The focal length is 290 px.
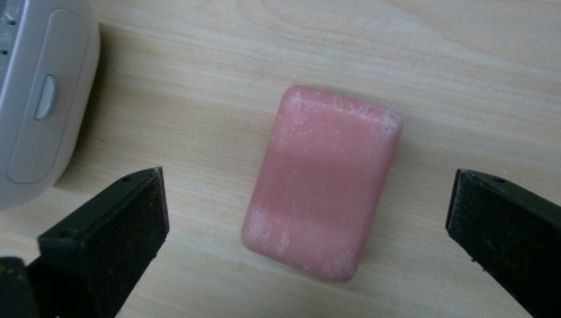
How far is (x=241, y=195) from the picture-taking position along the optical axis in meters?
0.155

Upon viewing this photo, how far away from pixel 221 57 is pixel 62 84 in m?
0.077

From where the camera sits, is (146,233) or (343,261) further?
(343,261)

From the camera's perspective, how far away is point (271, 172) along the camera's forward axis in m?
0.122

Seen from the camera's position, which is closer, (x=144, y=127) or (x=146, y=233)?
(x=146, y=233)

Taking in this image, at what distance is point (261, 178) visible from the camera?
0.408 feet

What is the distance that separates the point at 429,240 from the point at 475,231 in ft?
0.203

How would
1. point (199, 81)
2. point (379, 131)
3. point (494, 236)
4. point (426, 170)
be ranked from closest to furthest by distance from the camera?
point (494, 236) < point (379, 131) < point (426, 170) < point (199, 81)

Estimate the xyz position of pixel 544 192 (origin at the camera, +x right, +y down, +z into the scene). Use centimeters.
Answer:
(12.0, 1.5, 12.9)

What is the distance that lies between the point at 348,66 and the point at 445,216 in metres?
0.087

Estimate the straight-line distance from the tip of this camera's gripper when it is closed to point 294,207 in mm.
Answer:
16

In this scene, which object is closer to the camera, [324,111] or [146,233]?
[146,233]

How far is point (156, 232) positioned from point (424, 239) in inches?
4.70

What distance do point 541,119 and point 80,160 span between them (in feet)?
0.807

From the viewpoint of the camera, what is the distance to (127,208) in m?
0.069

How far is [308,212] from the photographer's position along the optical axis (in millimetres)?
119

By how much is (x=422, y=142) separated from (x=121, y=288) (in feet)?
0.441

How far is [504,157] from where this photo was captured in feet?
0.435

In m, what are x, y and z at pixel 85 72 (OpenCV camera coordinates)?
(-0.099, -0.044, 0.145)

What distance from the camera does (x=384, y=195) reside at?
0.465ft

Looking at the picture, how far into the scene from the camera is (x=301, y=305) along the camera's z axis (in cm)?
14.7

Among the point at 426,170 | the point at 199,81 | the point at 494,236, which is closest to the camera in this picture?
the point at 494,236

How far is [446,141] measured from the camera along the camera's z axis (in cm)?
13.7

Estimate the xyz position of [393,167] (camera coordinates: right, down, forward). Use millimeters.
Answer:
(56, 4, 141)

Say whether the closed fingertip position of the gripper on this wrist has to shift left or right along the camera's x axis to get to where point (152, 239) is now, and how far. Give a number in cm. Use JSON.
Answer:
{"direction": "left", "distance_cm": 4.5}

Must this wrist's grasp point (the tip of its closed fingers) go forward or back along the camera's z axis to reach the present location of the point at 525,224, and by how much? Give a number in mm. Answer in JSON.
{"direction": "back", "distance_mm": 47}

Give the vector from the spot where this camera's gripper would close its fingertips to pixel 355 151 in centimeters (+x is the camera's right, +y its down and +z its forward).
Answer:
(2.2, -0.9, 0.4)
